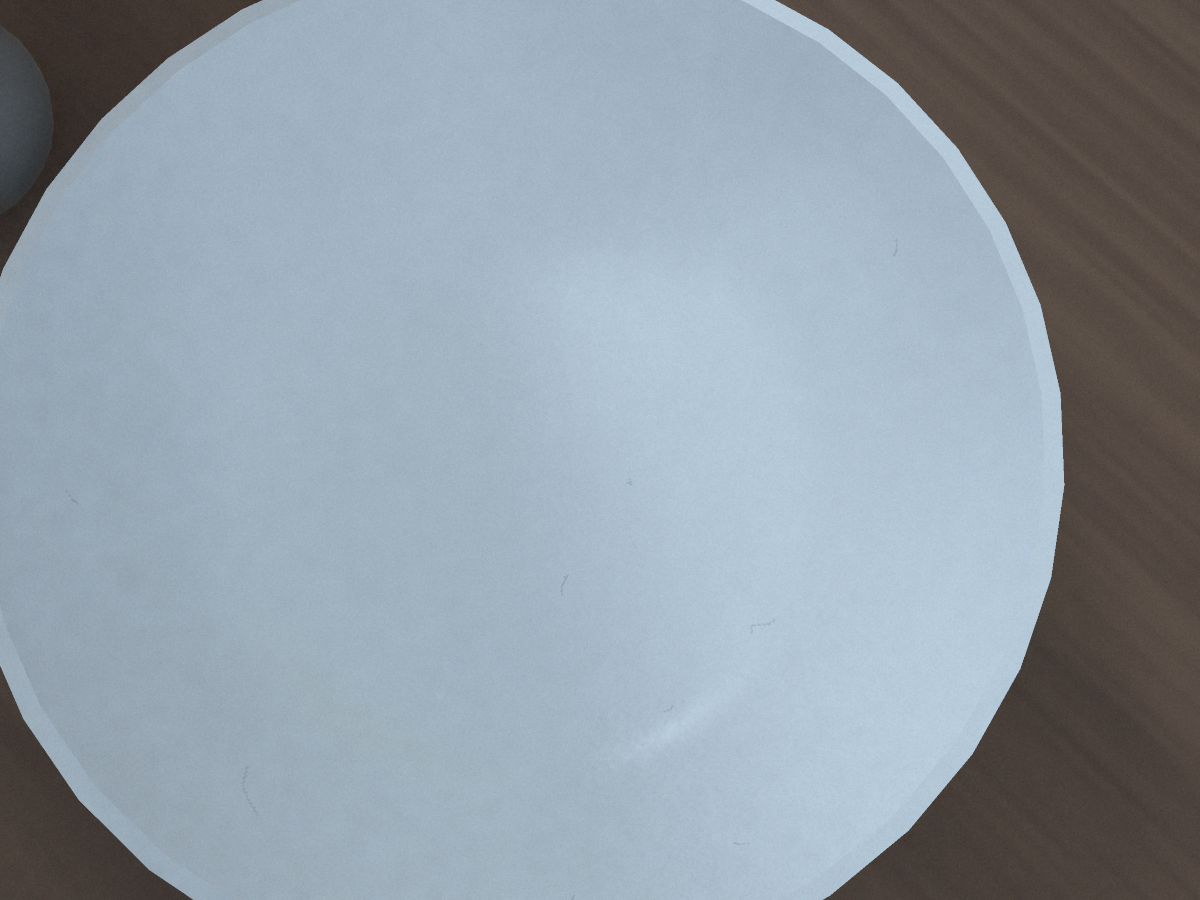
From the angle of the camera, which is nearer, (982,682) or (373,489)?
(982,682)

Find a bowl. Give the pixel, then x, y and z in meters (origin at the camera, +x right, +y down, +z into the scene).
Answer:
(518, 456), at (-0.014, 0.001, 0.306)

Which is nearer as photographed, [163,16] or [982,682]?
[982,682]

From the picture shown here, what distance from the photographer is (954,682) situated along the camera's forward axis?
10.50 inches

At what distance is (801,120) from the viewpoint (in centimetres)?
29.9

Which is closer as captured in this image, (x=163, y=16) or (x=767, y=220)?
(x=767, y=220)

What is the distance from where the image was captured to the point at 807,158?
302 mm

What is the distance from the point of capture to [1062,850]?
0.955 ft

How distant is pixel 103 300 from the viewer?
291 mm

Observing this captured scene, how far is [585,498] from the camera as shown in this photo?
304 mm

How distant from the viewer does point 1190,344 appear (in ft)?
1.040

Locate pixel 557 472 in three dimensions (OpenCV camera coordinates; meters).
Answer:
(-0.007, 0.004, 0.305)

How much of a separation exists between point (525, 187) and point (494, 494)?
2.24 inches

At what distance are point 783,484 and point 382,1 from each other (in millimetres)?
108

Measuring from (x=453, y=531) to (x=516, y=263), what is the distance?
2.01 inches

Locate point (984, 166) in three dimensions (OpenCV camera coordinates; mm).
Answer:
(72, -53, 327)

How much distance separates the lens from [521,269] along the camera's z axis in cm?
31.6

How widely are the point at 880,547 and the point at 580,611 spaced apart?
52 millimetres
